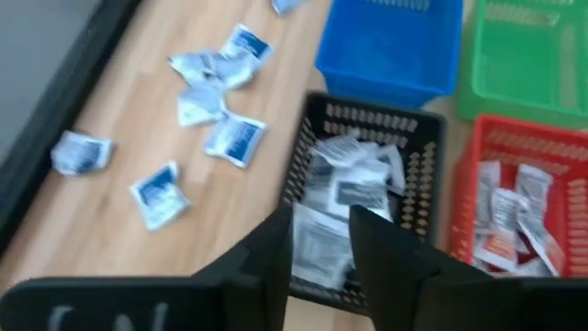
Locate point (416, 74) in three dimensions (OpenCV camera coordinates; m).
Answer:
(0.122, -0.097, 0.302)

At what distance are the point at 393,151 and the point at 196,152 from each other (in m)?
0.185

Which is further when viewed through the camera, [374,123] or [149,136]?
[149,136]

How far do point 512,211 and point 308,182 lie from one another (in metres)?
0.163

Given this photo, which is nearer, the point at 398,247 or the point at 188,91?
the point at 398,247

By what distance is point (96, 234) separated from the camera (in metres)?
0.266

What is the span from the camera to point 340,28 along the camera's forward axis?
0.996 ft

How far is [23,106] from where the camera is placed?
0.302 m

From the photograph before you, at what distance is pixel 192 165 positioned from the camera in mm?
283

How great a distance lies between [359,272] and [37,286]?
0.264ft

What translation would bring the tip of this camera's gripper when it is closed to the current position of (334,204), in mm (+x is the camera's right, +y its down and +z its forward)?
(19, 8, 114)

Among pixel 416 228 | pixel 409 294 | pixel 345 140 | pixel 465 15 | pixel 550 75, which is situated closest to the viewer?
pixel 409 294

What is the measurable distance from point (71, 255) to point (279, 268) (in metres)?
0.275

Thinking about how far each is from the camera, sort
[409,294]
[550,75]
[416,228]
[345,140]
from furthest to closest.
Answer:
1. [550,75]
2. [345,140]
3. [416,228]
4. [409,294]

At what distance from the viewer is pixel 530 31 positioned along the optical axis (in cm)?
31.2

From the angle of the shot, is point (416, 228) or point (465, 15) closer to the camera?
point (416, 228)

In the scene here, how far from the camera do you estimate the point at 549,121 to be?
237 millimetres

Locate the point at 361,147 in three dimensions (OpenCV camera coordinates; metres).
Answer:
(0.053, -0.017, 0.242)

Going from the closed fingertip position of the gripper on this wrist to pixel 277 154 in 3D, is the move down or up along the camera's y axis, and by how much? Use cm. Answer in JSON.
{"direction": "up", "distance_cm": 3.2}

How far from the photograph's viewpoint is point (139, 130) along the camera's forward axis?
29.8 cm

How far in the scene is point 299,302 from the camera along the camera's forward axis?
239 mm

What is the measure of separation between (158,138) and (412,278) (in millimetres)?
288

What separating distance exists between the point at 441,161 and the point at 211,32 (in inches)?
10.94

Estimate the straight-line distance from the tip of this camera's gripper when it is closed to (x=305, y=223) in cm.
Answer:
11.4

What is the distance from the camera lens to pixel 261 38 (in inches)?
12.96

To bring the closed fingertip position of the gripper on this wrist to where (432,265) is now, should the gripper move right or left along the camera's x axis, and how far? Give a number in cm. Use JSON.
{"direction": "right", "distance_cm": 1.9}

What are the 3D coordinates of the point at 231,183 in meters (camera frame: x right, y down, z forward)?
(-0.061, 0.013, 0.276)
